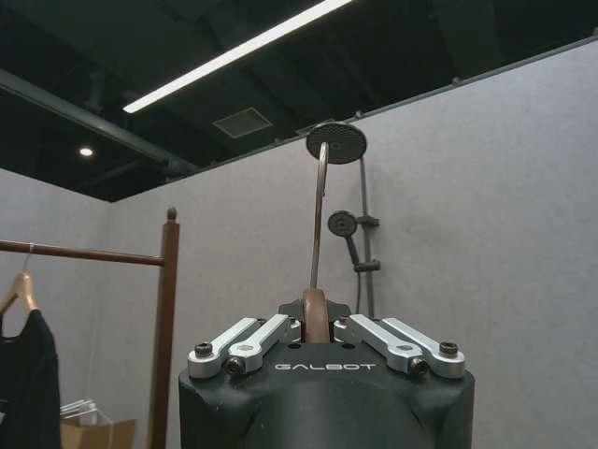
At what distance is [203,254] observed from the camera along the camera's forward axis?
2.114m

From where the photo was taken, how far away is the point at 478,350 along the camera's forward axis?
1.253m

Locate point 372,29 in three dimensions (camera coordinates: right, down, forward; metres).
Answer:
(0.812, -2.054, 3.788)

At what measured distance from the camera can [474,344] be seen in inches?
49.78

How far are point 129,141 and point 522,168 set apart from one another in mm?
4366

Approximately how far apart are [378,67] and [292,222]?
3276mm

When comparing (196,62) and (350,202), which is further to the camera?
(196,62)

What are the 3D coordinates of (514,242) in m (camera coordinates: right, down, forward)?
(0.771, 0.056, 1.274)

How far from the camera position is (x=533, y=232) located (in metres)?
1.249

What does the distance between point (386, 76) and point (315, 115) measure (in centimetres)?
98.4

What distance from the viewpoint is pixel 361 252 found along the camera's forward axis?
157.4 centimetres

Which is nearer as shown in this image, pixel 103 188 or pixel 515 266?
pixel 515 266

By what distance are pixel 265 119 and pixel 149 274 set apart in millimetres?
2747

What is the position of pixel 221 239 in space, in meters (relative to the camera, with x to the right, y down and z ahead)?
(-0.407, 0.074, 2.060)

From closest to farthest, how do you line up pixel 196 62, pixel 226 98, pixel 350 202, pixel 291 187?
pixel 350 202 → pixel 291 187 → pixel 196 62 → pixel 226 98

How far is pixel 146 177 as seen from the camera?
19.457ft

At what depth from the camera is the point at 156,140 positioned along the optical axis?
17.053ft

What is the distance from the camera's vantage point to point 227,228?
2.059 m

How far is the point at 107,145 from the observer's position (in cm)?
533.3

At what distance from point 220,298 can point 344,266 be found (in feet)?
2.425

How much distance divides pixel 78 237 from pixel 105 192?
13.775ft

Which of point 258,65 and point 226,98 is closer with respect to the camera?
point 258,65

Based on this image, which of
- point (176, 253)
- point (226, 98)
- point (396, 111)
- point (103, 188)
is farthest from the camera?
point (103, 188)
